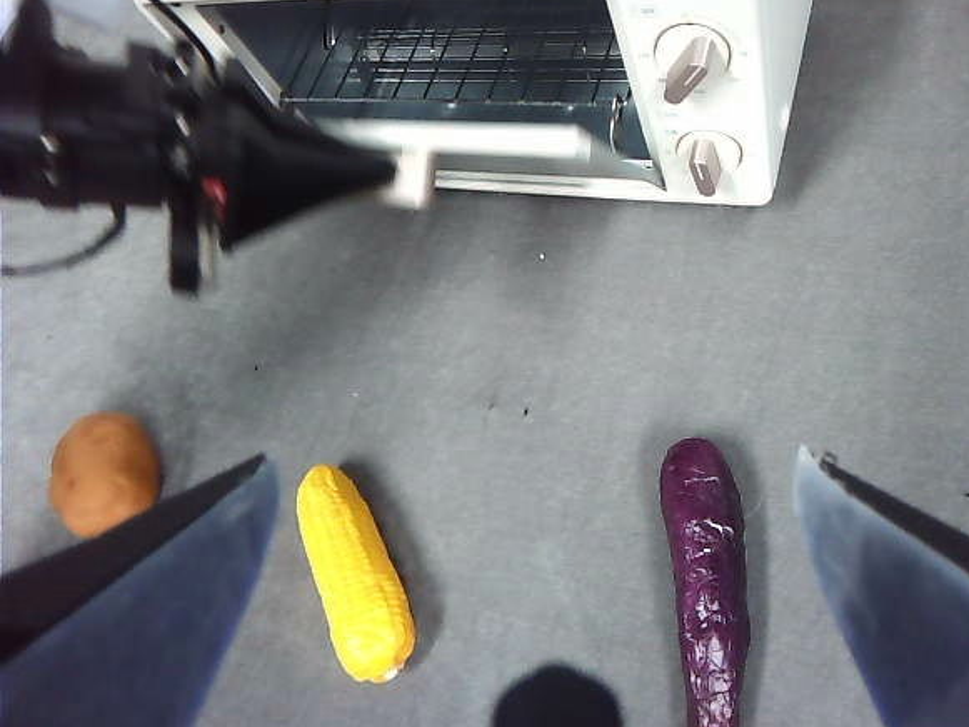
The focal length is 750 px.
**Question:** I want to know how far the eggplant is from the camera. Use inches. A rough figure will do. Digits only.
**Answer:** 14

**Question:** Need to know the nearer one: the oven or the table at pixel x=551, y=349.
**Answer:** oven

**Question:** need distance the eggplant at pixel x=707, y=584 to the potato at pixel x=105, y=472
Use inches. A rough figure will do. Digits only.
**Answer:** 15

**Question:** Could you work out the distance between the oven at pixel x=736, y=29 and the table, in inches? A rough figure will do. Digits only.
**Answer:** 9

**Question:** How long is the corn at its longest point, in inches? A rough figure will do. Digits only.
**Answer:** 5

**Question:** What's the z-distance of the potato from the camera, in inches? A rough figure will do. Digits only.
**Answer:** 19

